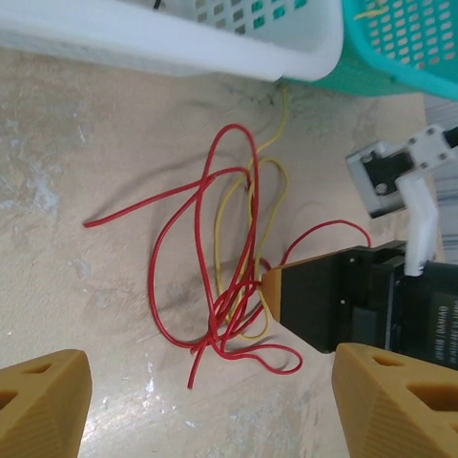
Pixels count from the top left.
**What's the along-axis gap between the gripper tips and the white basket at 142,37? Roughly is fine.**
7 centimetres.

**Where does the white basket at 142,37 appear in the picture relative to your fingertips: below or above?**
Above.

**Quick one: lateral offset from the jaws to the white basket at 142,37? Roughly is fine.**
Left: 2 centimetres.

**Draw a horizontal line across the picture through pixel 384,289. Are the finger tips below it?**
Yes.

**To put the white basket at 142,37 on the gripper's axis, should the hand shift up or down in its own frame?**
Up.

